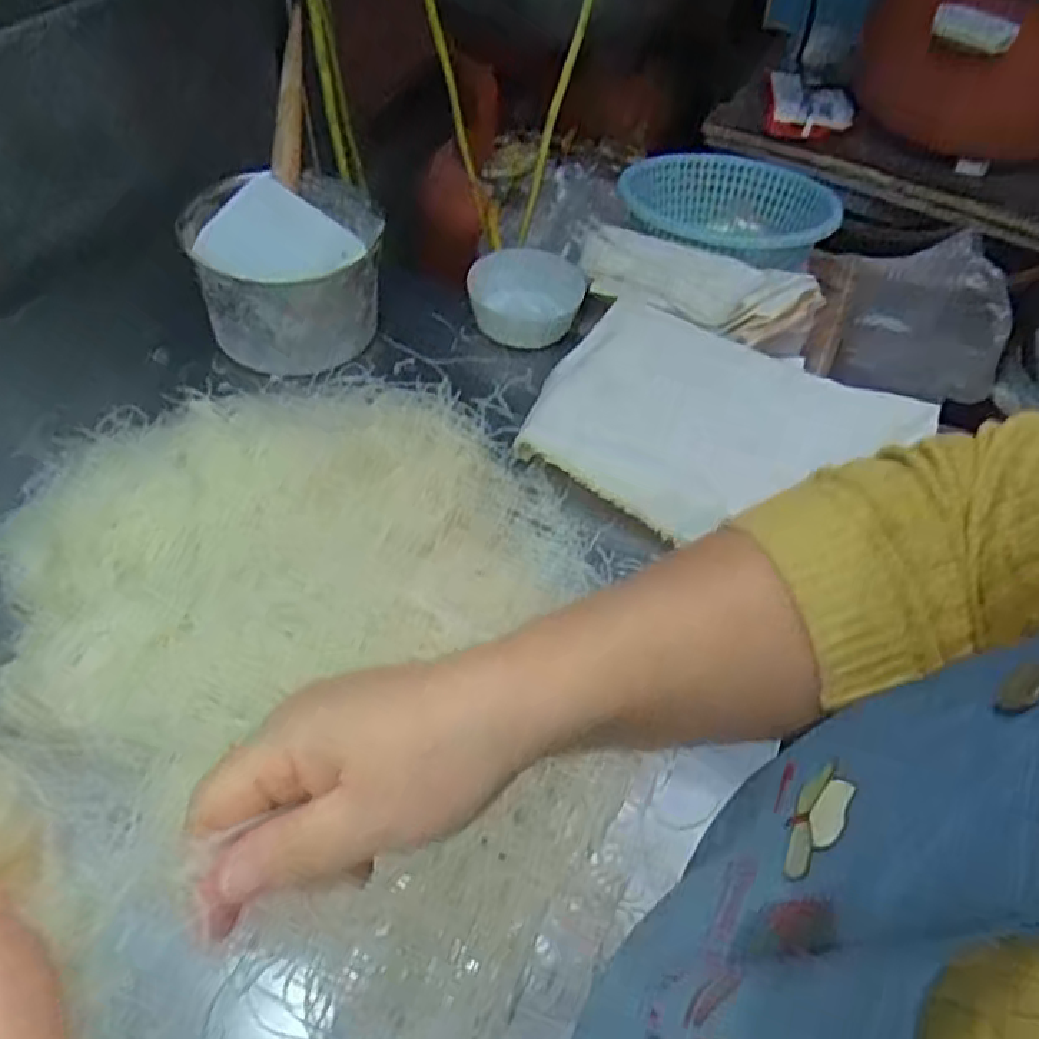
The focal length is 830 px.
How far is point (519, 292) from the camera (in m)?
0.821
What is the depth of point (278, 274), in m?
0.722
